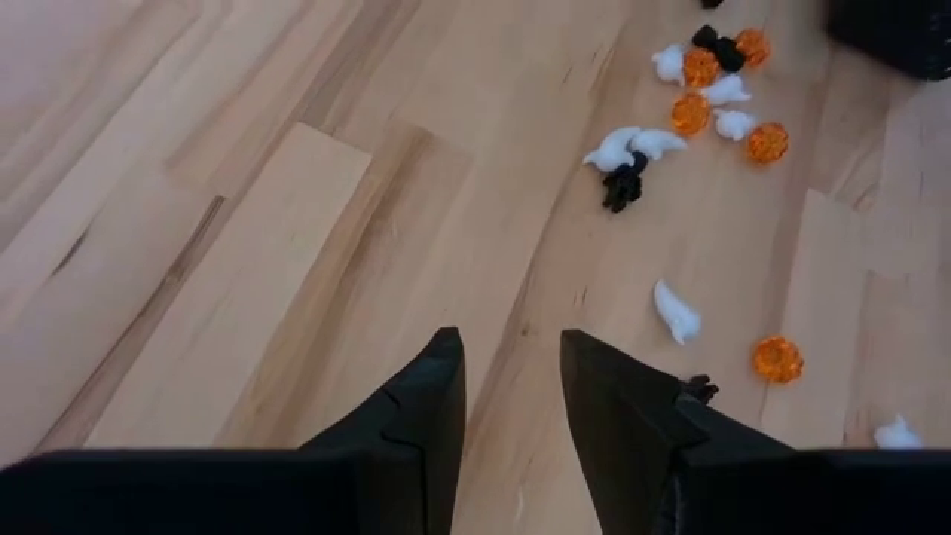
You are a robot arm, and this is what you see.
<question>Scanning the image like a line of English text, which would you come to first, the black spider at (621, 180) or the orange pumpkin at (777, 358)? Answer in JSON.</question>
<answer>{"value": "the black spider"}</answer>
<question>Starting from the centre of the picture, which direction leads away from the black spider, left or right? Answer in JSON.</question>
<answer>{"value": "left"}</answer>
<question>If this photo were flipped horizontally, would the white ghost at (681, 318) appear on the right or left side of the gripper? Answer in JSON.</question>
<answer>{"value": "left"}</answer>
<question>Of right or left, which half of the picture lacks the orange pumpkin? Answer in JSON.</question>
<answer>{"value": "left"}</answer>
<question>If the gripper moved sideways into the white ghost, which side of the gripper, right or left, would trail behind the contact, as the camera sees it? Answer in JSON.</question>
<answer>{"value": "left"}</answer>
